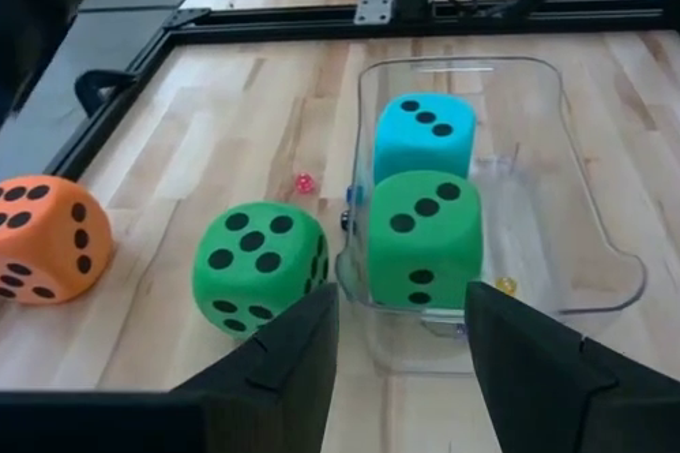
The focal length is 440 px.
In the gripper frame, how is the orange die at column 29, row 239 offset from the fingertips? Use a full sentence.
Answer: The fingertips will meet the orange die at column 29, row 239 after a gripper-frame move of 26 cm to the left, 7 cm down and 20 cm forward.
